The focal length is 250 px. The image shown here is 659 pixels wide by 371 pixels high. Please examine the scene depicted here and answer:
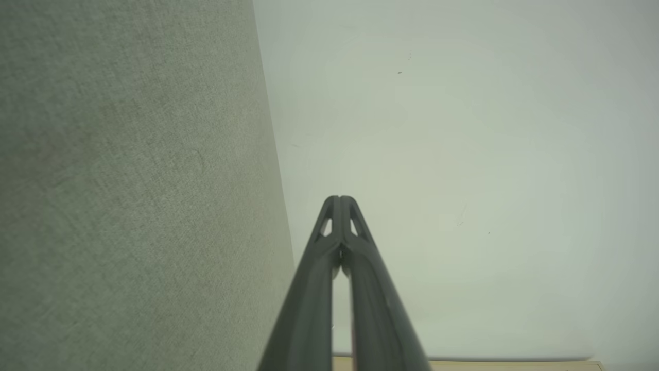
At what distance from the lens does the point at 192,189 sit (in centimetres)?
19.4

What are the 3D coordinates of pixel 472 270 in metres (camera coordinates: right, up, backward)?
(0.388, -0.205, -0.670)

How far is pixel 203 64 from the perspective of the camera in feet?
0.67

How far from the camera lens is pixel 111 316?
133mm

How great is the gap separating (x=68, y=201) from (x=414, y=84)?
19.80 inches

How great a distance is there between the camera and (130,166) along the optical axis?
14.0cm

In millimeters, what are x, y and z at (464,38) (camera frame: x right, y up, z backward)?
(232, 273, -421)

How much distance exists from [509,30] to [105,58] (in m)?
0.55

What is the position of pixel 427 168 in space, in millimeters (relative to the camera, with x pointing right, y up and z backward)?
(211, 60, -540)

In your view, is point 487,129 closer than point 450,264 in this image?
Yes

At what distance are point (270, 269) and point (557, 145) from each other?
0.60m

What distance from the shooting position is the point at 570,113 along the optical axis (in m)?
0.45

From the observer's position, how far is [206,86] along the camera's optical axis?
20.9 centimetres

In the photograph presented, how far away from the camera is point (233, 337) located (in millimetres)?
275

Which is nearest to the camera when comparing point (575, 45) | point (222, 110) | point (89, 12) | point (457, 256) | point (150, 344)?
point (89, 12)

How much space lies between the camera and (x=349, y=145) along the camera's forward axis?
53.9 cm

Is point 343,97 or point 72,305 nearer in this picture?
point 72,305

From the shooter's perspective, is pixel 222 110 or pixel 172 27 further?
pixel 222 110

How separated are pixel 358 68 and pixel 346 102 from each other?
65mm

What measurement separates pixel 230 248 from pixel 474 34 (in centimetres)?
51.1

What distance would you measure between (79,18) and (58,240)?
104mm

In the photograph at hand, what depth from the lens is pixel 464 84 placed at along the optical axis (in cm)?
45.4

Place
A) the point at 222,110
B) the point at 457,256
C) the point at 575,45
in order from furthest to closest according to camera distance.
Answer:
the point at 457,256 → the point at 575,45 → the point at 222,110
